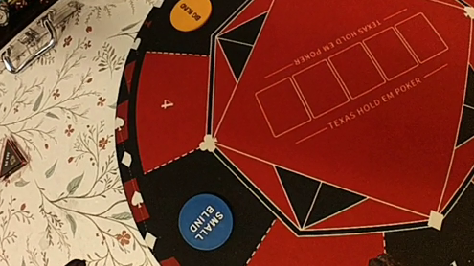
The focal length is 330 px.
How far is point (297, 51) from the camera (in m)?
0.29
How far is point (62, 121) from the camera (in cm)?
36.3
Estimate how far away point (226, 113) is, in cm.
29.6
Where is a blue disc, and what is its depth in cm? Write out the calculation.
Pixel: (205, 219)
Opposite edges: (205, 194), (205, 250)
Apparent size = 250 - 194 = 56 px
Real size ≈ 4.8 cm
Distance = focal length × real size / apparent size = 330 × 4.8 / 56 = 28.3 cm
